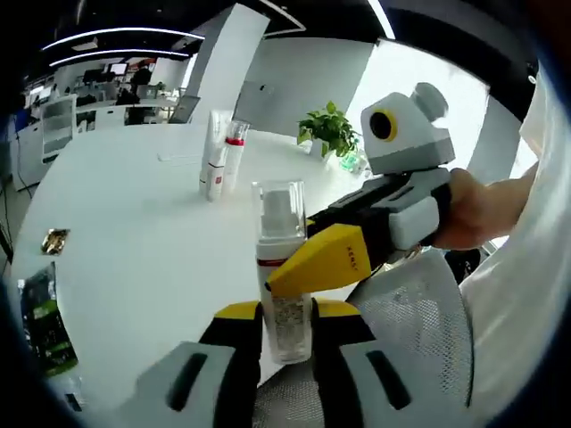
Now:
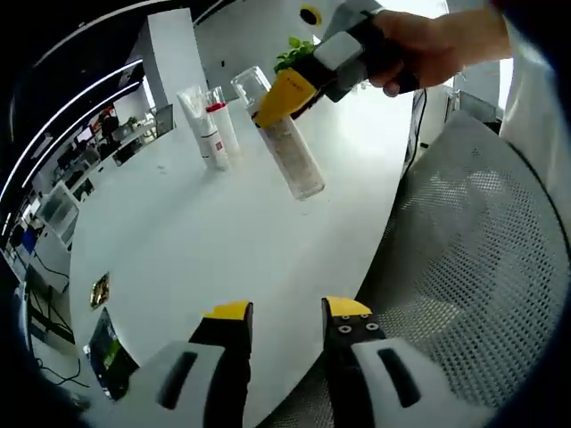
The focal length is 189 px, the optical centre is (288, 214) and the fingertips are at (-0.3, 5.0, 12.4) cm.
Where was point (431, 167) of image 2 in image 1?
[392, 281]
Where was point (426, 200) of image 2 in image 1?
[375, 306]
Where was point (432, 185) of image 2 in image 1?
[385, 296]
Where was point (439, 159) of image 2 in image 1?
[402, 277]
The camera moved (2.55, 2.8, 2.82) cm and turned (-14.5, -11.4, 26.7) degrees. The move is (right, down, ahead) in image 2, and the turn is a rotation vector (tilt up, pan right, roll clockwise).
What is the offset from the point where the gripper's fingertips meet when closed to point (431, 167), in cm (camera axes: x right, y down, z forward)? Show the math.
Same point in image 1: (392, 281)
Lens distortion: too large to triangulate
Depth ~ 20.5 cm
Right of the camera ~ 20.3 cm
Down from the camera ~ -6.7 cm
From the fingertips = (right, down, depth) - fingertips = (20.3, -6.7, 20.5) - (-0.3, 5.0, 12.4) = (20.6, -11.7, 8.1) cm
Would closing now pinch that exact spot? no
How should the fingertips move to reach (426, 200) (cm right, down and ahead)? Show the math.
Same point in image 1: (375, 306)
Lens distortion: too large to triangulate
Depth ~ 18.8 cm
Right of the camera ~ 17.2 cm
Down from the camera ~ -1.7 cm
From the fingertips = (right, down, depth) - fingertips = (17.2, -1.7, 18.8) - (-0.3, 5.0, 12.4) = (17.5, -6.7, 6.4) cm
Would closing now pinch that exact spot? no
